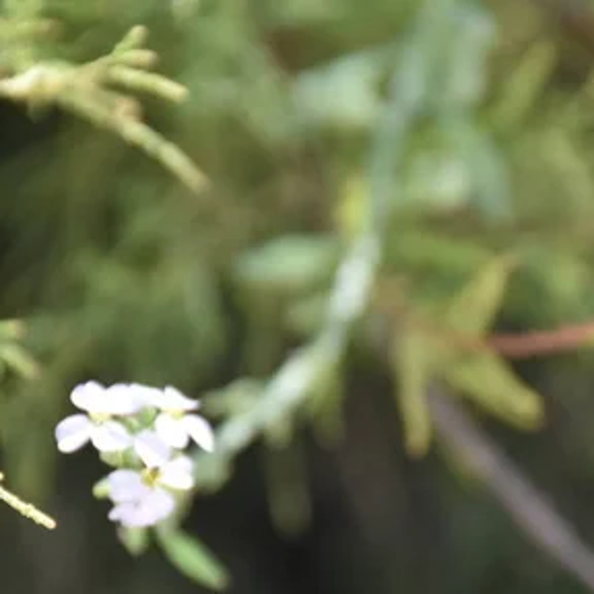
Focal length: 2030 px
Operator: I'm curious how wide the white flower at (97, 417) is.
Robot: About 1.3 cm.
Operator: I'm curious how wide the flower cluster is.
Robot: About 2.0 cm.
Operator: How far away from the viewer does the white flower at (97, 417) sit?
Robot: About 27.6 cm.
